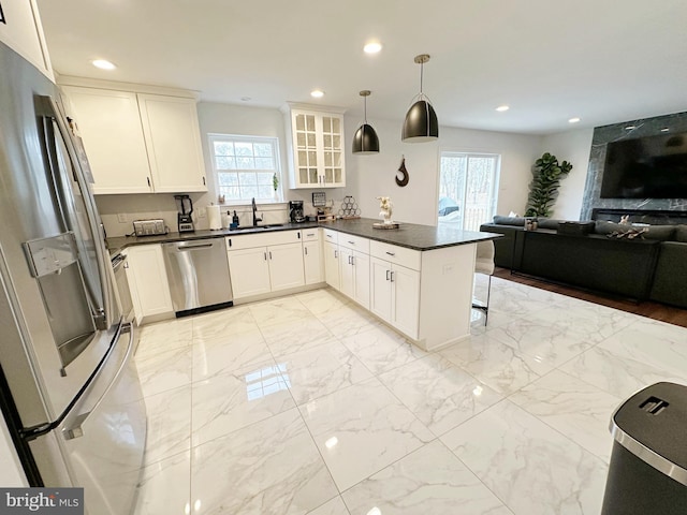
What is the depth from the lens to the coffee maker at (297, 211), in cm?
413.7
